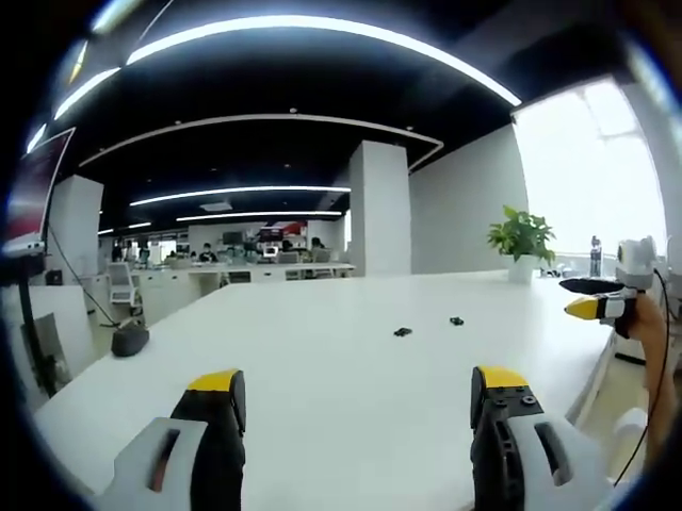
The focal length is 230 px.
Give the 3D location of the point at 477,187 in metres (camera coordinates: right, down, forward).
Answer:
(1.760, -1.114, 2.641)

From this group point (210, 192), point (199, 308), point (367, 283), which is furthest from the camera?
point (210, 192)

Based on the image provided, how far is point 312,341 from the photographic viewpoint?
34.0 centimetres

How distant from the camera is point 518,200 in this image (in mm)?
2042

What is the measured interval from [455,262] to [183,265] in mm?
3802

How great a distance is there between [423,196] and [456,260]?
1402 mm

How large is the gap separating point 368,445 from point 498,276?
117.6cm

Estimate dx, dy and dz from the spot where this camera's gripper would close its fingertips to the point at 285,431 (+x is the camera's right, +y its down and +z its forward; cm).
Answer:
(-5.0, 7.9, 1.5)

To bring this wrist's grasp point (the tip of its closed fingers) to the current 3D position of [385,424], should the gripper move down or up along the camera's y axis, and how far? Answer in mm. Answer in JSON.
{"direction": "down", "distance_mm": 77}

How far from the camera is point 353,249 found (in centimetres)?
399.6

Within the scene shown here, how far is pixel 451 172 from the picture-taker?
3109 millimetres

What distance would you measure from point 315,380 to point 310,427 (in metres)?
0.077

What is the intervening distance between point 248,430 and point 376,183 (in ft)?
12.438

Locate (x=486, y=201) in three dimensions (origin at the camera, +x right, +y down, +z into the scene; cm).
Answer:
(180.1, -88.4, 252.7)

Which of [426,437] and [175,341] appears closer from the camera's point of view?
[426,437]

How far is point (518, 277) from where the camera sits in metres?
0.838

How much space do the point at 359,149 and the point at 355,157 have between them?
201 millimetres

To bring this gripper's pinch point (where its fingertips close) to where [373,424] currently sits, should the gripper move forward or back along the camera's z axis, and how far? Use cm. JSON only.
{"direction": "forward", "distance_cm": 2.7}

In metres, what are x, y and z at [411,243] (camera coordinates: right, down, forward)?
(1.177, -0.481, 4.257)

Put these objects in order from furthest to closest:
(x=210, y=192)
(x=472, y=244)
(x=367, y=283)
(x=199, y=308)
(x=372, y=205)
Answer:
(x=210, y=192) > (x=372, y=205) > (x=472, y=244) > (x=367, y=283) > (x=199, y=308)

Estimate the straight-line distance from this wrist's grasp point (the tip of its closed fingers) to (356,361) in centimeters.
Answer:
16.1

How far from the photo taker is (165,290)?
6.467 feet

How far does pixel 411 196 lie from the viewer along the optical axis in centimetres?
420.4

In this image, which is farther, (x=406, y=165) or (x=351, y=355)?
(x=406, y=165)

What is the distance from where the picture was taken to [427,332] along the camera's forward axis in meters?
0.356

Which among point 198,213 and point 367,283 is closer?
point 367,283

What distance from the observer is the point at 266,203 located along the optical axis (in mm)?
5181
